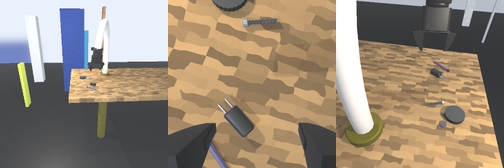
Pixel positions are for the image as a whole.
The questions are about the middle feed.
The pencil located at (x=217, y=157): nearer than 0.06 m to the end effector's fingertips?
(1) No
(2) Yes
1

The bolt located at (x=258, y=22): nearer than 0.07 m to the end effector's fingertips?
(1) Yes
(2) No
2

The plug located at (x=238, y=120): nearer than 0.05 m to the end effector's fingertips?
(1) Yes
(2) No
2

